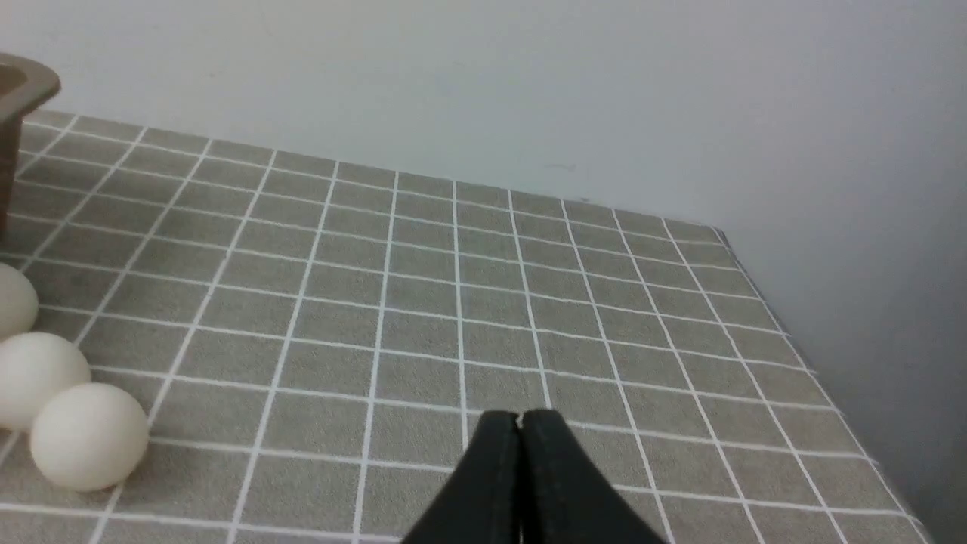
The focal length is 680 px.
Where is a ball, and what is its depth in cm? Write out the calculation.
Location: (88, 433)
Endpoints: (66, 390), (113, 484)
Size in pixels = √((113 − 66)² + (484 − 390)²) = 105 px
Actual size ≈ 4.0 cm
Depth = focal length × actual size ÷ size in pixels = 680 × 4.0 ÷ 105 = 25.9 cm
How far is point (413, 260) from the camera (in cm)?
46.7
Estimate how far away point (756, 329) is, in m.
0.50
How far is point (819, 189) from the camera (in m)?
0.60
